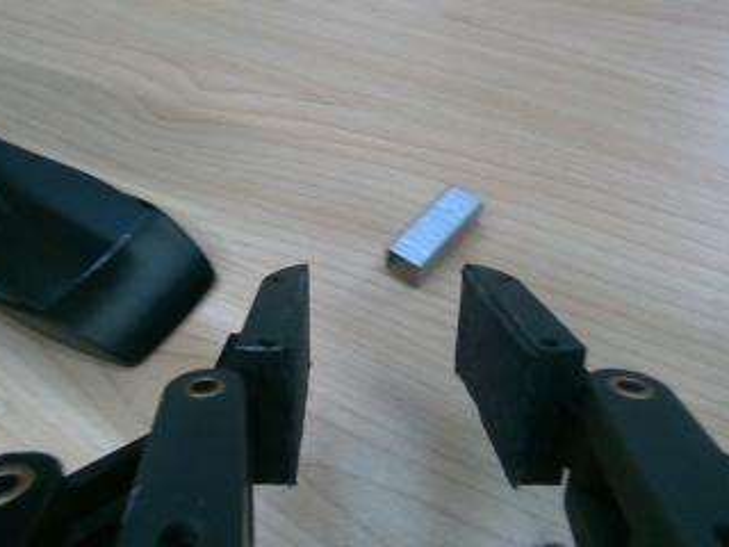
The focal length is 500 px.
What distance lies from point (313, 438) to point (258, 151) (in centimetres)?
11.2

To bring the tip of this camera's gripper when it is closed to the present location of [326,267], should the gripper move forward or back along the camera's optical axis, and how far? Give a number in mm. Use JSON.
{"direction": "forward", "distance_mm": 41}

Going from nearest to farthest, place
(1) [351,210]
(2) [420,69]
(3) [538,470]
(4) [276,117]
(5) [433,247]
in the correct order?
(3) [538,470]
(5) [433,247]
(1) [351,210]
(4) [276,117]
(2) [420,69]

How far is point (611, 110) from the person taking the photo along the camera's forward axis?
0.201m

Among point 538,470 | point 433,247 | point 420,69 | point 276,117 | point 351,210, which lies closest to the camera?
point 538,470

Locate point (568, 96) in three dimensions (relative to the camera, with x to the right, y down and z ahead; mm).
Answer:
(83, -73, 206)

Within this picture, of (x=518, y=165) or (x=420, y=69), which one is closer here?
(x=518, y=165)

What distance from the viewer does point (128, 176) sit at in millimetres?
178

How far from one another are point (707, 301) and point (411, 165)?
10.1 cm

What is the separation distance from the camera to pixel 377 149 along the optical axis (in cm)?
18.7

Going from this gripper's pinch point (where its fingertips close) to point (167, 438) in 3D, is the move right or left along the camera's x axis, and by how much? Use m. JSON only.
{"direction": "left", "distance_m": 0.027}

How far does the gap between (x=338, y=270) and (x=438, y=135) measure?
7.5 centimetres

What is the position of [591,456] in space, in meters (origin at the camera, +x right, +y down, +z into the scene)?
(0.031, 0.025, 0.069)

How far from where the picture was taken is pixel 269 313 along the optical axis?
81 mm

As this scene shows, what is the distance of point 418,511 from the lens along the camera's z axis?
112 mm

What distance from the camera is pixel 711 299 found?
14.7cm

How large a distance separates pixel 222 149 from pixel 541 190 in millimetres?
118

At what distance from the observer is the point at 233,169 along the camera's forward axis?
0.180 meters

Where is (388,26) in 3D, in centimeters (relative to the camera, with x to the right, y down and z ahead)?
(1.1, -12.1, 24.2)

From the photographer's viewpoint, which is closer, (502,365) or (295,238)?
(502,365)

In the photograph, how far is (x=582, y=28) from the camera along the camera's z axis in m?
0.239

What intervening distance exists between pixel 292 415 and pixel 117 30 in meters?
0.249

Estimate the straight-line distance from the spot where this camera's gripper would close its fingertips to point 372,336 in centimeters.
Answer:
2.8

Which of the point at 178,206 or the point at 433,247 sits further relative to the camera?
the point at 178,206

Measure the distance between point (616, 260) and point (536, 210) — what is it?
29 mm

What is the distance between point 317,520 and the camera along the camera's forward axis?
0.110m

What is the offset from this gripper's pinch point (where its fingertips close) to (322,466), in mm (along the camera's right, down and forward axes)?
(-14, 37, 5)
